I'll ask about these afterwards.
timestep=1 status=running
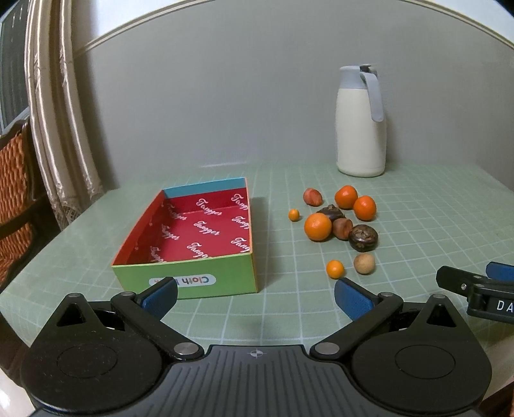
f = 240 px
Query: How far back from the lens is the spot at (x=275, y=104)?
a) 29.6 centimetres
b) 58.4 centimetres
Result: b
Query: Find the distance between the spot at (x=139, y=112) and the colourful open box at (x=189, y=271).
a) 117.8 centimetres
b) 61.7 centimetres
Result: b
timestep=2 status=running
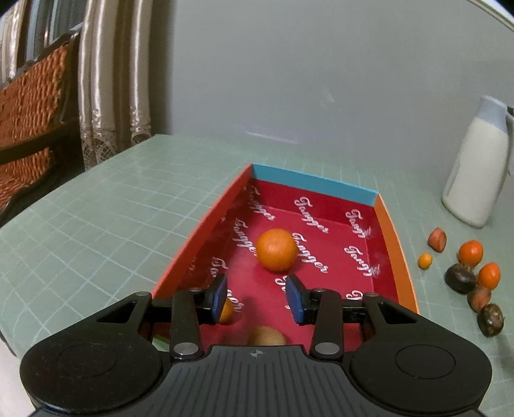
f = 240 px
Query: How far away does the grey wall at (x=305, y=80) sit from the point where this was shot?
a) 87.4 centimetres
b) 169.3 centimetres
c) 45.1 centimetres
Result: c
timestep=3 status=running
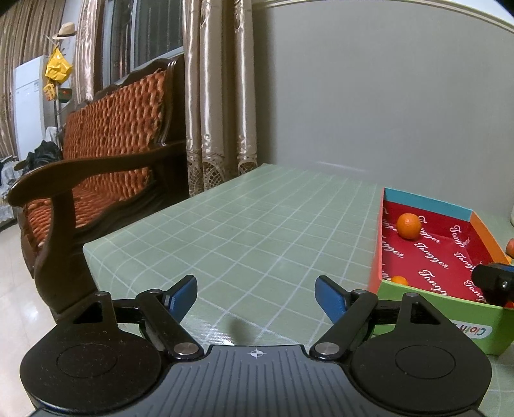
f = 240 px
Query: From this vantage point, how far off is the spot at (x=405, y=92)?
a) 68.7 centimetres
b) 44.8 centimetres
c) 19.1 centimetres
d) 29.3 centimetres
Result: b
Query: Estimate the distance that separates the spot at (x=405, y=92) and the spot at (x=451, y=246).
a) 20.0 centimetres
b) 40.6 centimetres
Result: b
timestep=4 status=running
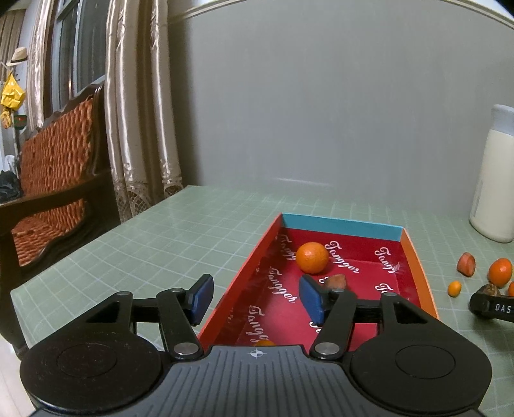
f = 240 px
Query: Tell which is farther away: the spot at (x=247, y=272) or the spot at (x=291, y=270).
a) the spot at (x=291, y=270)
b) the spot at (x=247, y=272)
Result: a
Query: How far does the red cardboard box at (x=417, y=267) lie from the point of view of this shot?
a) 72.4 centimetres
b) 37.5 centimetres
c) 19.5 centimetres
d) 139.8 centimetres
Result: c
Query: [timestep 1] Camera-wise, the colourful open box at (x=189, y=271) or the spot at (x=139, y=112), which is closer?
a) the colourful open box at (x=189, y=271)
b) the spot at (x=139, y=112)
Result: a
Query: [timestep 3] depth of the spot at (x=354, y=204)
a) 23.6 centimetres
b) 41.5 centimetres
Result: b
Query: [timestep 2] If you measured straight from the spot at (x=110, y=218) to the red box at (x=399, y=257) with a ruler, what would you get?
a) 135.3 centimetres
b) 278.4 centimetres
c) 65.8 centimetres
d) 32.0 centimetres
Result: d
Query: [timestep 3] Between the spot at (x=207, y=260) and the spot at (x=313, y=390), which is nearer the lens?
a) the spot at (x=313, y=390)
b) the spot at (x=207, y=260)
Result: a
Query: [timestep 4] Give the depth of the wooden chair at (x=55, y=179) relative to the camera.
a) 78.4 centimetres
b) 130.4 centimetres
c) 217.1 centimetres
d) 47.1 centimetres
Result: a
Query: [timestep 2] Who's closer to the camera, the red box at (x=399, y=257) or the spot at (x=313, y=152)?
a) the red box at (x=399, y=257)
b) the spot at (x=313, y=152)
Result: a
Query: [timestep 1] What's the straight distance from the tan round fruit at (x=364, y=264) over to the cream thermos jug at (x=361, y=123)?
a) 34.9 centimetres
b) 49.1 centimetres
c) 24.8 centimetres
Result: a
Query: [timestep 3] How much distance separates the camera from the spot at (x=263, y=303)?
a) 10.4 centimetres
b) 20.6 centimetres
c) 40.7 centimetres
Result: b
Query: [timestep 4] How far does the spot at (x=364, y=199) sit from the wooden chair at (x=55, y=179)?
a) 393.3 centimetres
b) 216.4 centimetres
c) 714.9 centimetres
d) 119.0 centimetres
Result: d
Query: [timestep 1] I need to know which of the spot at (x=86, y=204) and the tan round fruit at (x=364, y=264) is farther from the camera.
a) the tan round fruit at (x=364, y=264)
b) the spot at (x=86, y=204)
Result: b
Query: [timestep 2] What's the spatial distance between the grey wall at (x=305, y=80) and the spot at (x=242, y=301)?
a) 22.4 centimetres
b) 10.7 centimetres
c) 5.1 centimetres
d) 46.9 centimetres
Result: d
